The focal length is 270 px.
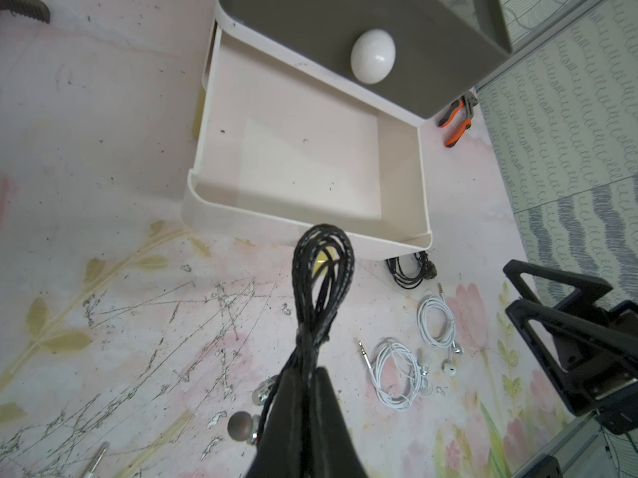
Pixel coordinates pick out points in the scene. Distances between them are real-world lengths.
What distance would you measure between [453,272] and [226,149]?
0.407 meters

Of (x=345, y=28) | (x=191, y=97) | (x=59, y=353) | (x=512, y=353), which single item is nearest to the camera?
(x=345, y=28)

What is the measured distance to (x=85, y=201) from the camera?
222 millimetres

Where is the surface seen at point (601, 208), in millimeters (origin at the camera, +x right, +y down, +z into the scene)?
(556, -57, 564)

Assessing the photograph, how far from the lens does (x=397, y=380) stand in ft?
1.146

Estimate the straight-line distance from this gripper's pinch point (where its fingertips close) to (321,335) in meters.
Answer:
0.017

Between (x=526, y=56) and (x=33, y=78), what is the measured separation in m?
0.907

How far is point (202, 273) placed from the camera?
0.850 feet

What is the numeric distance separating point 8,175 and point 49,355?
13.8cm

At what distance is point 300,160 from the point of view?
0.251 meters

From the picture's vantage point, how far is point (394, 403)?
0.335 metres

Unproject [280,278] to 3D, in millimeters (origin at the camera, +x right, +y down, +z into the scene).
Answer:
(-45, 41, 300)

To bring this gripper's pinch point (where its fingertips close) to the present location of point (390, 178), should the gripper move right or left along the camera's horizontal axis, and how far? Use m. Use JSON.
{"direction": "right", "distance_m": 0.080}

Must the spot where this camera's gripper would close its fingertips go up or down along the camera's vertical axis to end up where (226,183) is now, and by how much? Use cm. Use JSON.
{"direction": "up", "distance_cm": 9.1}

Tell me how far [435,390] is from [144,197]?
0.419 meters

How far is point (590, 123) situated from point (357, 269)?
60.0cm

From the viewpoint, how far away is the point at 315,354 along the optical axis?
0.312 ft

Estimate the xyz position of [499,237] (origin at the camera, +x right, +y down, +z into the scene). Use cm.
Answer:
(36.0, -0.3, 56.3)

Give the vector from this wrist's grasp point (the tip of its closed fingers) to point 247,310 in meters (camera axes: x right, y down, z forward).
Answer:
(-0.068, 0.020, 0.177)

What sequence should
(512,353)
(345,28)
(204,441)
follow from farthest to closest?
(512,353) → (204,441) → (345,28)

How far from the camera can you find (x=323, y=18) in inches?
6.54

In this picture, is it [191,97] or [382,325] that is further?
[382,325]

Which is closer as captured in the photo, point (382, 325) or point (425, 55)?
point (425, 55)

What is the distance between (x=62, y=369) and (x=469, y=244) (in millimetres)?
565

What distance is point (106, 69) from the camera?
9.99 inches

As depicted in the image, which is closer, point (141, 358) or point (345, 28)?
point (345, 28)

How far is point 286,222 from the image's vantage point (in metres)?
0.172
